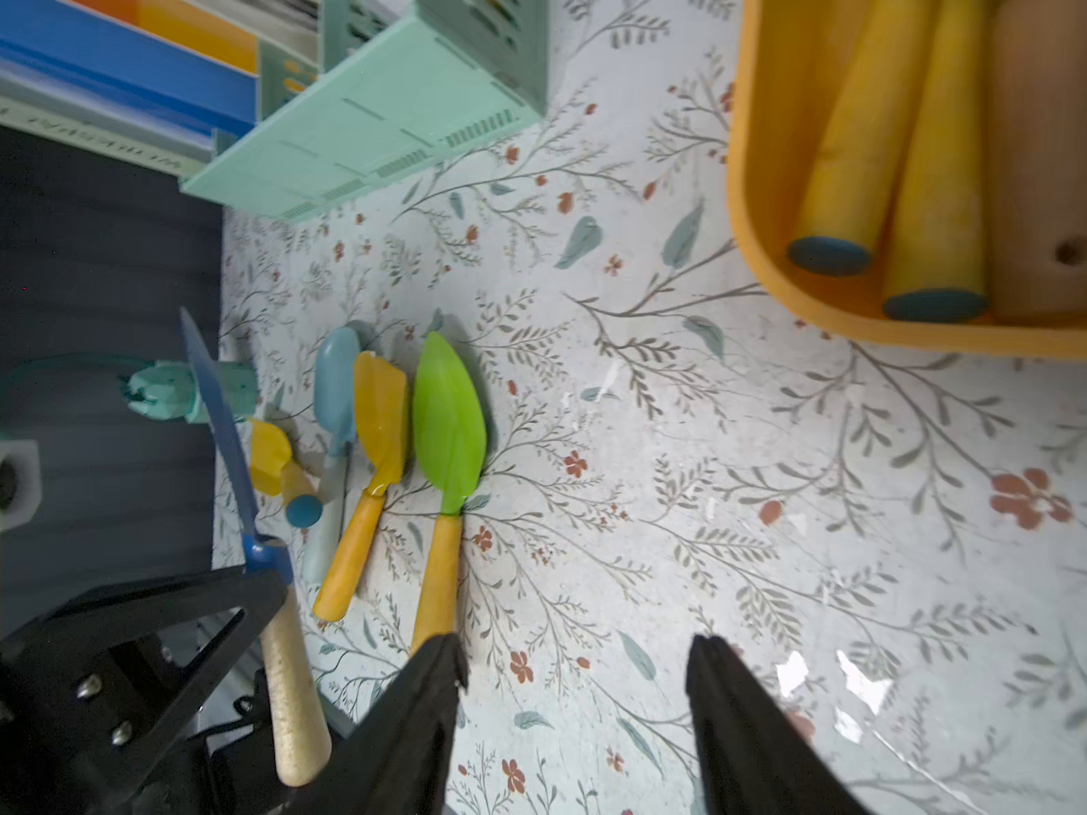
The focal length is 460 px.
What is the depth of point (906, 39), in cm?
14.1
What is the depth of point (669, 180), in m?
0.224
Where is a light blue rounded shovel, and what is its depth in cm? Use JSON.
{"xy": [337, 384], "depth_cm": 38.3}
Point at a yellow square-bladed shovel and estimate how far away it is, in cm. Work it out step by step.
Position in the image: (380, 417)
Opposite edges: (346, 612), (388, 362)
Apparent size = √((388 − 346)² + (612 − 362)²) = 254 px
Physical size ≈ 19.1 cm
Depth = focal length × physical size ÷ apparent size = 460 × 19.1 ÷ 254 = 34.6 cm
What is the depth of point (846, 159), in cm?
14.1
